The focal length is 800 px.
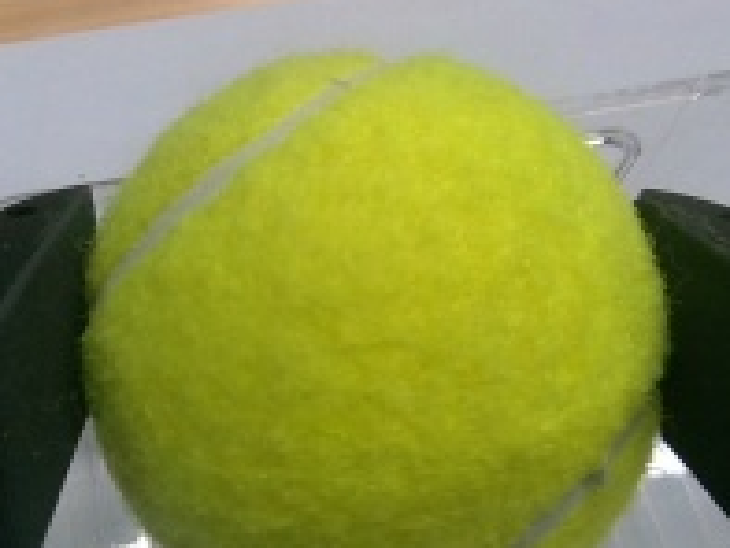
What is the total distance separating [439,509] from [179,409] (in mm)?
29

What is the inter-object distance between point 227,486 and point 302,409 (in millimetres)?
13

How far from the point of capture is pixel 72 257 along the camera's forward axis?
95 millimetres

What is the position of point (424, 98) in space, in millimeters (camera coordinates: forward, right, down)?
(88, 6, -19)

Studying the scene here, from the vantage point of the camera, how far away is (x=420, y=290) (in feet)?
0.260

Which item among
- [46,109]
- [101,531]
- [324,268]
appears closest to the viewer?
[324,268]

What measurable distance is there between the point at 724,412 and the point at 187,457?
0.196 feet

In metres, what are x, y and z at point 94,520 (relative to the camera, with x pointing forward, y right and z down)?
(0.175, -0.061, 0.056)

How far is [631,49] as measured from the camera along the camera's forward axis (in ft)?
0.841

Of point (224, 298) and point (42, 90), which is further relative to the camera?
point (42, 90)

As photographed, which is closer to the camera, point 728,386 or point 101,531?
point 728,386

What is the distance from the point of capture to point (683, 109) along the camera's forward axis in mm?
150

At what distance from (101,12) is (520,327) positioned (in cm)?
24.4

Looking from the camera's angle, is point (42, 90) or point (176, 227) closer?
point (176, 227)

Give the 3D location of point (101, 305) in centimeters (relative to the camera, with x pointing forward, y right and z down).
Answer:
(9.3, -3.1, 0.4)

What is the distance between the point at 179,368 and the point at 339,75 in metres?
0.037

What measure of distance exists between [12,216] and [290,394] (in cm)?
4.4

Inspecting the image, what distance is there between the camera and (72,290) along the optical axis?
94 mm

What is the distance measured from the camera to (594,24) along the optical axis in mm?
262

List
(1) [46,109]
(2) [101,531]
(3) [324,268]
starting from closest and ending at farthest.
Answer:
(3) [324,268]
(2) [101,531]
(1) [46,109]

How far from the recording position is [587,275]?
0.285 ft

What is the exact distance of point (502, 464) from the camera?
0.268ft

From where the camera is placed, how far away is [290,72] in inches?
3.67
